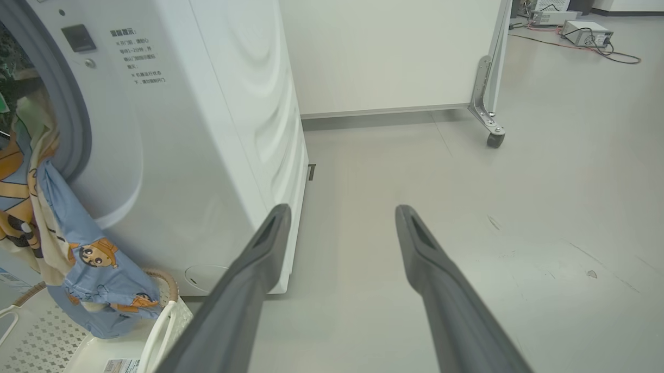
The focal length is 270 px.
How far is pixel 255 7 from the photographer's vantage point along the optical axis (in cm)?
39.5

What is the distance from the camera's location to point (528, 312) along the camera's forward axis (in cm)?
45.6

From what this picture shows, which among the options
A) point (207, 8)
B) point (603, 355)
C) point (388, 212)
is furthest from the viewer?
point (388, 212)

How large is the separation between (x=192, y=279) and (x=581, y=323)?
666 millimetres

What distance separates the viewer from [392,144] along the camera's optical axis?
0.885m

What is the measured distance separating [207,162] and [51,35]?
0.169 metres

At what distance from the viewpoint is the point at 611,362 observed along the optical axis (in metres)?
0.384

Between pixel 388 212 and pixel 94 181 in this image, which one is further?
pixel 388 212

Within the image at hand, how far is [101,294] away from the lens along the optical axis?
0.345 m

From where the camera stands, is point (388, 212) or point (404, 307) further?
point (388, 212)

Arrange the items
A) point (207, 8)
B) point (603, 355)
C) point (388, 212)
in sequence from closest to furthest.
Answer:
point (207, 8) < point (603, 355) < point (388, 212)

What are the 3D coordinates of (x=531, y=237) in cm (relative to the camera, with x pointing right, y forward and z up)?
(43.1, 56.8, -11.1)

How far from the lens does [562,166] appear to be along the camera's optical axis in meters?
0.725

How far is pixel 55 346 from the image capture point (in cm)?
42.8

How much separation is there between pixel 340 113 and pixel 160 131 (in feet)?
2.263

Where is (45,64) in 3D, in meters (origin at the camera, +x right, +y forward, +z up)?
(-0.266, 0.233, 0.113)

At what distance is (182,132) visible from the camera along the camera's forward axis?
0.264m

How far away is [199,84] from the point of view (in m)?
0.245

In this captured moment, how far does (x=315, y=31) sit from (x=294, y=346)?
2.470 ft

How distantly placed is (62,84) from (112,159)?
0.091 meters

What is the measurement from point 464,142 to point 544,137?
0.252m

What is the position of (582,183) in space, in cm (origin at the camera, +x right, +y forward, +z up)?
(64.6, 67.0, 0.8)

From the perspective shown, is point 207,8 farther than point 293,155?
No
